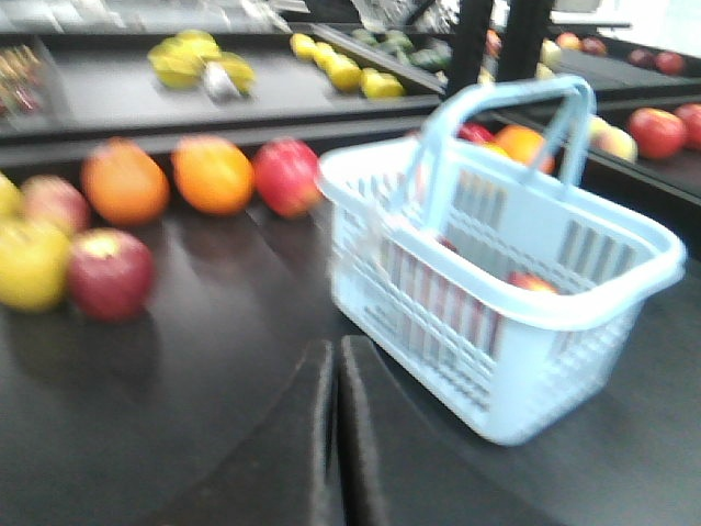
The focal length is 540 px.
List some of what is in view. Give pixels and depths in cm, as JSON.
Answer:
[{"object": "basket", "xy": [526, 362], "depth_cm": 38.1}]

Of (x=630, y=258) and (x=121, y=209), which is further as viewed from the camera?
(x=121, y=209)

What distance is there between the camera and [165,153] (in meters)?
0.718

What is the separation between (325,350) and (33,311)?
514 mm

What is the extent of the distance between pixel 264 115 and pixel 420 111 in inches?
12.77

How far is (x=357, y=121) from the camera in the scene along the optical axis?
97.1cm

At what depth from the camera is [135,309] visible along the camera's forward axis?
1.686ft

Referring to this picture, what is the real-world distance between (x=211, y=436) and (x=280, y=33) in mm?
1367

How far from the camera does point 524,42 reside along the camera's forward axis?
99.7cm

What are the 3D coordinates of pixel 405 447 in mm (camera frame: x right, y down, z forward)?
(7, 25, 75)

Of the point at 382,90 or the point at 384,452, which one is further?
the point at 382,90

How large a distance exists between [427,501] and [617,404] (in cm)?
49.6

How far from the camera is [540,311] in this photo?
0.343 meters

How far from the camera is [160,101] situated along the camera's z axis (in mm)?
1092

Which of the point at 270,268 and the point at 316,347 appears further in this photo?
the point at 270,268

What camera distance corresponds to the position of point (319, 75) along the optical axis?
1.407 m

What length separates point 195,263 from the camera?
2.041 feet

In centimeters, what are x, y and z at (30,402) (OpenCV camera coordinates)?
(-25.6, 11.1, 43.0)
